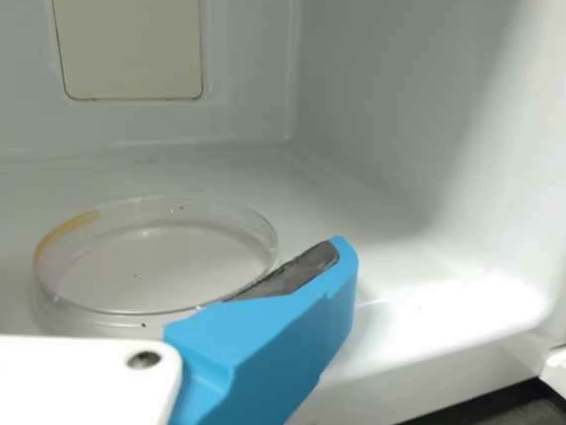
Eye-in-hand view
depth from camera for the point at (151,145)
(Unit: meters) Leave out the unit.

0.337

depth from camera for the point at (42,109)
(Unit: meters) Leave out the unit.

0.306

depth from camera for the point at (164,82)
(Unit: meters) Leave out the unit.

0.325

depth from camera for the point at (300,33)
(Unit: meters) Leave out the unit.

0.344

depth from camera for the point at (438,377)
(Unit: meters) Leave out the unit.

0.167

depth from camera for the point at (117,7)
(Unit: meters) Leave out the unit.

0.297

